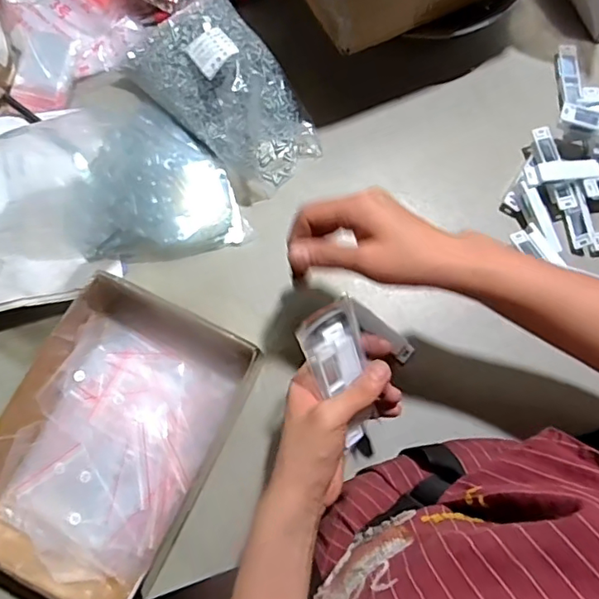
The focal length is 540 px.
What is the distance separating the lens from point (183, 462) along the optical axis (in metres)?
0.510

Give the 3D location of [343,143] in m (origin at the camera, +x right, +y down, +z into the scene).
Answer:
(0.051, -0.179, 0.607)

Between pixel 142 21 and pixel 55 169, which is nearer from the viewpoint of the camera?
pixel 55 169

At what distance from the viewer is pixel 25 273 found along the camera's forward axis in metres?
0.549

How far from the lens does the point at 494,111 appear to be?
620mm

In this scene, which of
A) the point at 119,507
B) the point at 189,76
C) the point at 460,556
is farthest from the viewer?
the point at 189,76

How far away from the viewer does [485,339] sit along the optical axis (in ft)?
1.839

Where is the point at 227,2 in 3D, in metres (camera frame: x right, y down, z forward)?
(-0.083, -0.340, 0.599)

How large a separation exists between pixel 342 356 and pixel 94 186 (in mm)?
327

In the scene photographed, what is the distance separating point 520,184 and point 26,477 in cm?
56.9

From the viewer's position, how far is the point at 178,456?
1.676ft

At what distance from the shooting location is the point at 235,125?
587 mm

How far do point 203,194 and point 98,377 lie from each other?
210 mm

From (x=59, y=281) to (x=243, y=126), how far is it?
254 mm

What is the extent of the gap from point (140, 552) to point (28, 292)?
0.268 metres

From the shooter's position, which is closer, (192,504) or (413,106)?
(192,504)

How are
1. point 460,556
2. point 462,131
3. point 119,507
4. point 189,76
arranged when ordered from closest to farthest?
point 460,556 < point 119,507 < point 189,76 < point 462,131

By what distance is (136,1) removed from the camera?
0.623 metres

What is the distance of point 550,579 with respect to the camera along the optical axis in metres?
0.235

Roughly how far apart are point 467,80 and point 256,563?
552mm

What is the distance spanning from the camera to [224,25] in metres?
0.566

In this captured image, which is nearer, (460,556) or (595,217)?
(460,556)

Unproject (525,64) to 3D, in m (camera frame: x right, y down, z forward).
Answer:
(0.269, -0.280, 0.625)
